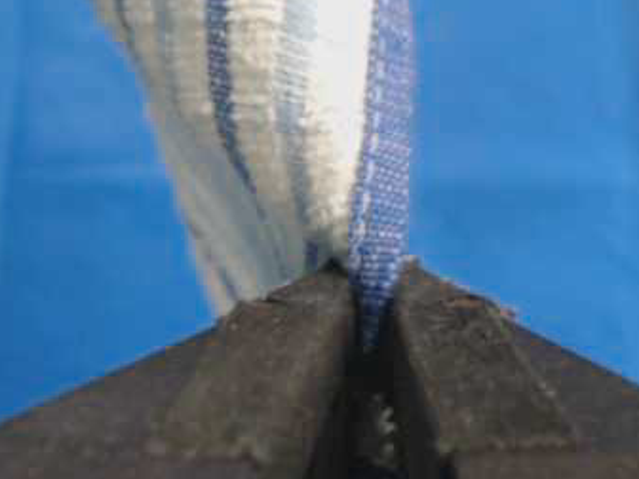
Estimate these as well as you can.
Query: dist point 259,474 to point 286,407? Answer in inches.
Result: approx 0.5 inches
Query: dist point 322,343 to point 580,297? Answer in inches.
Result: approx 15.4 inches
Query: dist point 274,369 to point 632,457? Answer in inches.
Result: approx 1.4 inches
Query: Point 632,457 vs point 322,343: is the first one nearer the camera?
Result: Yes
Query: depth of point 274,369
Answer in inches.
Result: It's roughly 4.4 inches from the lens.
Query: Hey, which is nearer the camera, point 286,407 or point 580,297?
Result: Point 286,407 is in front.
